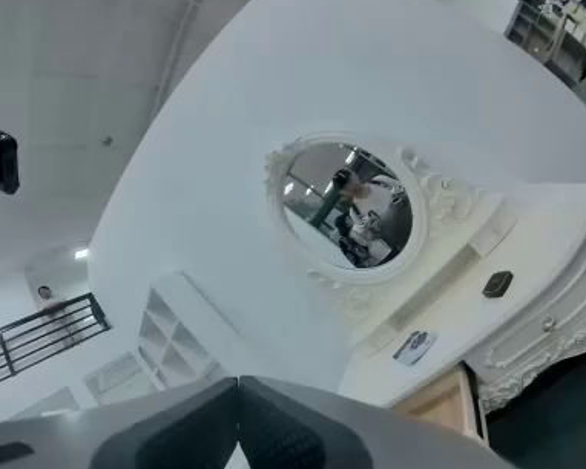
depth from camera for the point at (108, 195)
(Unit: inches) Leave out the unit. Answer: 147.0
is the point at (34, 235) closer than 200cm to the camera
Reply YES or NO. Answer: NO
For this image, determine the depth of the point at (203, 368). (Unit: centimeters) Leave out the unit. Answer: 121.9
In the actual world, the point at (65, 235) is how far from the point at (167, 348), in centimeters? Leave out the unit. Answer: 379.3
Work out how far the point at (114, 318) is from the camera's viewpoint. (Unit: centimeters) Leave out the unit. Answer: 239.3
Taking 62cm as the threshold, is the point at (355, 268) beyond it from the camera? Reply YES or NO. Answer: YES
